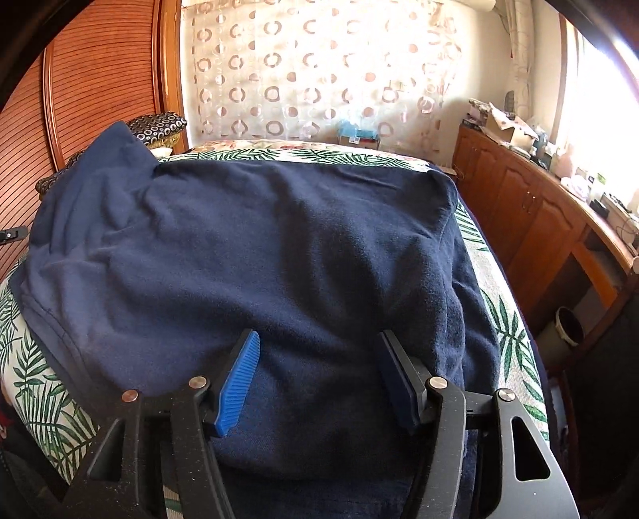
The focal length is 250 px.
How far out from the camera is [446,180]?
212 millimetres

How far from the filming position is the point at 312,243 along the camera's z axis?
0.161 metres

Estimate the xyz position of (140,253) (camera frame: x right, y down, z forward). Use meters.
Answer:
(-0.147, -0.015, 0.166)

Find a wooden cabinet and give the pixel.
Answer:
(531, 224)

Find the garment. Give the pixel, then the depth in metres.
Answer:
(280, 256), 0.164 metres

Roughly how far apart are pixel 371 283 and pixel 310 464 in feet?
0.312

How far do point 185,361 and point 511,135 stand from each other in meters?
1.707

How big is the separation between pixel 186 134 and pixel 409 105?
1.948 metres

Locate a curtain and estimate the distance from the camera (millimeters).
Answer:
(312, 72), 1419 millimeters

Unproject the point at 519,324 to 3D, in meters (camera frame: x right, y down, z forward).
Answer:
(0.145, 0.038, 0.132)

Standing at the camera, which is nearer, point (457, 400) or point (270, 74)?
point (457, 400)

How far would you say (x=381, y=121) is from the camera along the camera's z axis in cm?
162.8

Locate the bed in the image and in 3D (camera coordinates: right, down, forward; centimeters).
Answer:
(503, 331), at (12.6, 4.1, 13.1)

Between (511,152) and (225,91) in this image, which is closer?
(511,152)

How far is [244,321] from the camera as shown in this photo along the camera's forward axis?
0.125 metres

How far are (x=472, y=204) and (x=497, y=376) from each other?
1.757 metres

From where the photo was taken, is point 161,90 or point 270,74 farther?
point 270,74

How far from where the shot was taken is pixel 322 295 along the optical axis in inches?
5.35

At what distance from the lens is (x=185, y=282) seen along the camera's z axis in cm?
14.3

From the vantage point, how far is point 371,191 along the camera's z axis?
22.8cm

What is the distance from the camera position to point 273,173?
0.818ft
